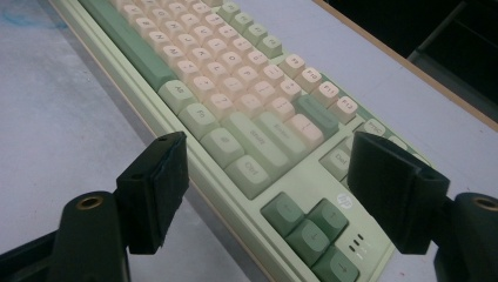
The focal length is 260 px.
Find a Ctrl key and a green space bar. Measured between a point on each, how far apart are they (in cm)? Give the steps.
Ctrl key: at (244, 170), depth ≈ 14.3 cm
Green space bar: at (147, 61), depth ≈ 17.4 cm
Offset across the image ≈ 9.7 cm
Depth offset = 17.4 − 14.3 = 3.1 cm
Total distance = √(offset across the image² + depth offset²) = √(9.7² + 3.1²) = 10.2 cm
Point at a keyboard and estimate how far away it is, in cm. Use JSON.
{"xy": [206, 74], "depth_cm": 18.7}
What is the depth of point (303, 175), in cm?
15.9
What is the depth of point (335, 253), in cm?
12.9
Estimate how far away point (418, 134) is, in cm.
28.0
